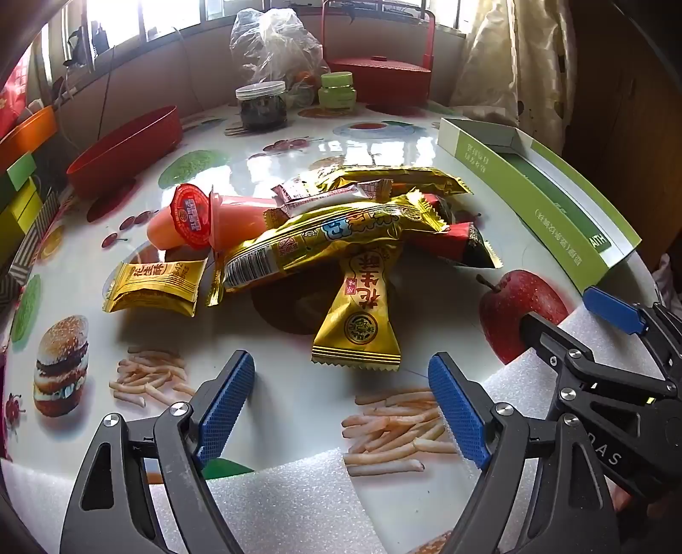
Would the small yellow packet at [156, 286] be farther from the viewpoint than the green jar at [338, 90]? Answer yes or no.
no

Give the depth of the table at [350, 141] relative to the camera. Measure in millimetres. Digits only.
261

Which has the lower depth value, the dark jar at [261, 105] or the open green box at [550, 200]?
open green box

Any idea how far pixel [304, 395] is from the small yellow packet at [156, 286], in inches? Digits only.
3.9

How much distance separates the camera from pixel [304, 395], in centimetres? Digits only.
11.1

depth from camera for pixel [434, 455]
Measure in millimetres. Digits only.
93

